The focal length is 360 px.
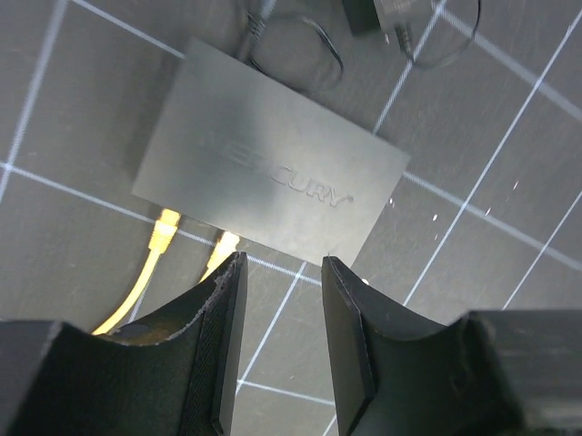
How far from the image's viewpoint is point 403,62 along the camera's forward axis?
0.25 metres

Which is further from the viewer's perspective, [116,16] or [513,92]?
[513,92]

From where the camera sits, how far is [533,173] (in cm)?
30.1

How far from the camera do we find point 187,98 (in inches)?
8.07

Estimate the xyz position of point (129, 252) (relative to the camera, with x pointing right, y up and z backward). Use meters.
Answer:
(-0.114, -0.023, -0.250)

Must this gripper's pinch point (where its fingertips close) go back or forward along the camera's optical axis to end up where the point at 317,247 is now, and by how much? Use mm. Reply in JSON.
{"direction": "forward", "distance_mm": 103}

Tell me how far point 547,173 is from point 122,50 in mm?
341

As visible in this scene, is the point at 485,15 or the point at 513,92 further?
the point at 513,92

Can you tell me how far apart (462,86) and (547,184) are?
126 mm

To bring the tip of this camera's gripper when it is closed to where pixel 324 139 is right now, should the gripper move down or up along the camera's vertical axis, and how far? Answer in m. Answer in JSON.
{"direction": "up", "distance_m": 0.070}

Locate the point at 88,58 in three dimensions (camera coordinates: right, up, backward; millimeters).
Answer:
(-121, 96, -210)

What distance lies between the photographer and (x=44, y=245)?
0.778 feet

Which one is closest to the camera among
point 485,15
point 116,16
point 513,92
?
point 116,16

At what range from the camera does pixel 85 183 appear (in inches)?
9.09

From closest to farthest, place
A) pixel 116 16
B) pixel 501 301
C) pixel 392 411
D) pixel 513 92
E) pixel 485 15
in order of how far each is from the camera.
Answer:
pixel 392 411 → pixel 116 16 → pixel 485 15 → pixel 513 92 → pixel 501 301

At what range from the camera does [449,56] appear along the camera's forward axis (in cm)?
25.5

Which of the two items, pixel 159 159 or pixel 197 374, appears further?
pixel 159 159

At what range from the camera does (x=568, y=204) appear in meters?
0.32

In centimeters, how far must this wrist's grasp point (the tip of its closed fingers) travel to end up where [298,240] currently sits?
9.8

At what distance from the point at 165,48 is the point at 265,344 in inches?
9.09

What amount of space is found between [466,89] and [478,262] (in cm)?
15.0

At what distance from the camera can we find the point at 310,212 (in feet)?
0.80

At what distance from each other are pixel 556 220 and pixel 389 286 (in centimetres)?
16.8

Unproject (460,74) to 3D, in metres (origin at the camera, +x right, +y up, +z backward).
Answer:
(0.124, 0.107, -0.261)

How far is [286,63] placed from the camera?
0.23 meters

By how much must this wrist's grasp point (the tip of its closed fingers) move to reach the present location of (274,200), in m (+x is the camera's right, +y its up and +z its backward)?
(-0.008, 0.031, -0.085)

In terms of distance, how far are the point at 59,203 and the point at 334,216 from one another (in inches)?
7.16
